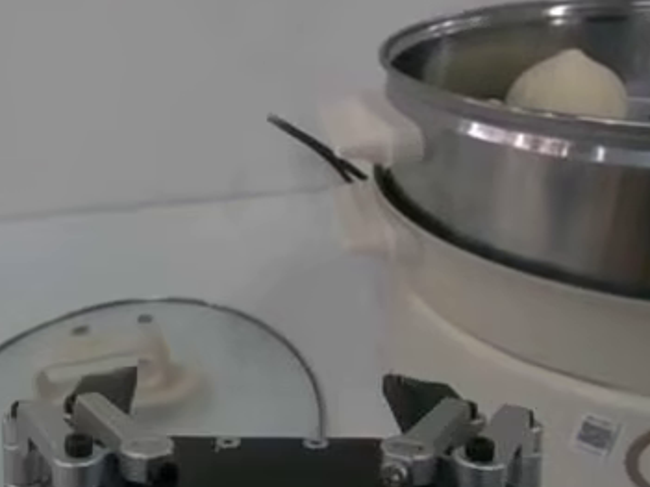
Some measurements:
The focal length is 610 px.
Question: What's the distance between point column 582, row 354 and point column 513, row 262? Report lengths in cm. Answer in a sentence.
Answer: Going straight from point column 582, row 354 to point column 513, row 262 covers 5.4 centimetres.

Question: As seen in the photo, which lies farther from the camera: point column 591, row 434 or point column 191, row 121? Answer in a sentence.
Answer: Between point column 591, row 434 and point column 191, row 121, the object deeper in the scene is point column 191, row 121.

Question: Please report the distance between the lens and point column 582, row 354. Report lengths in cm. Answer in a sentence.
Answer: In this image, the depth of point column 582, row 354 is roughly 29.9 centimetres.

